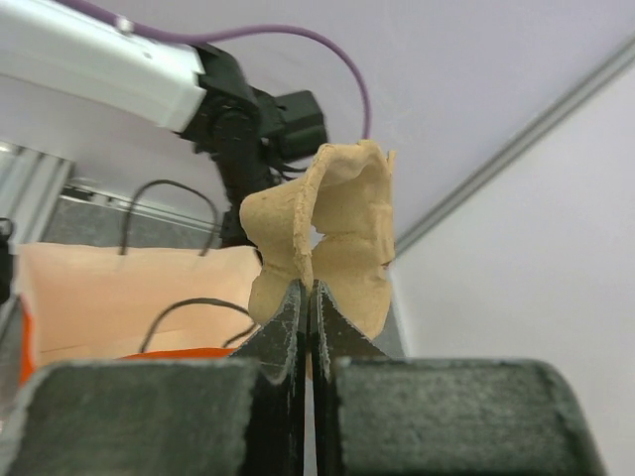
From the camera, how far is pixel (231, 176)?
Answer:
Maybe 38.7 cm.
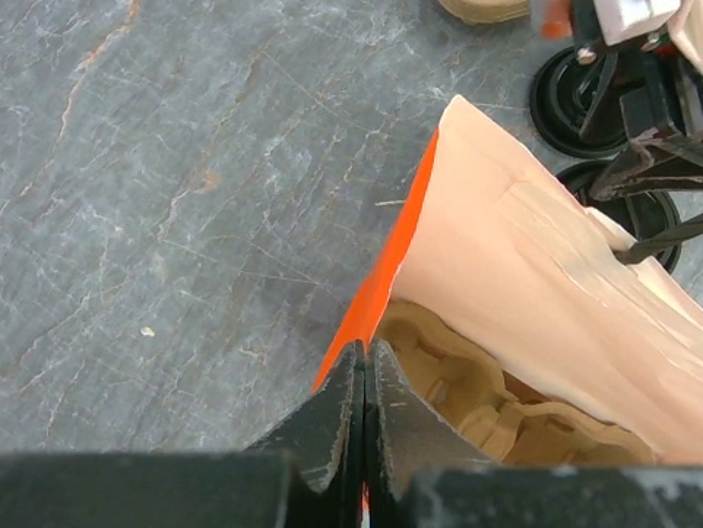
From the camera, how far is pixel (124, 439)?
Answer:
Maybe 43.5 cm.
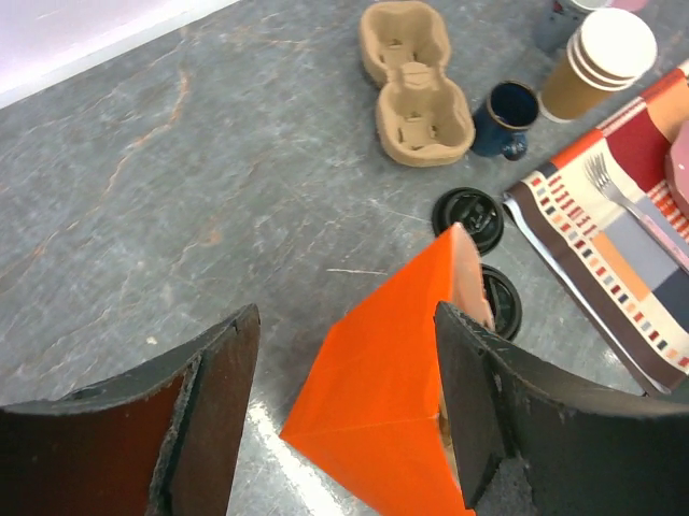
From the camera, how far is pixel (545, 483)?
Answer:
Maybe 6.7 cm.
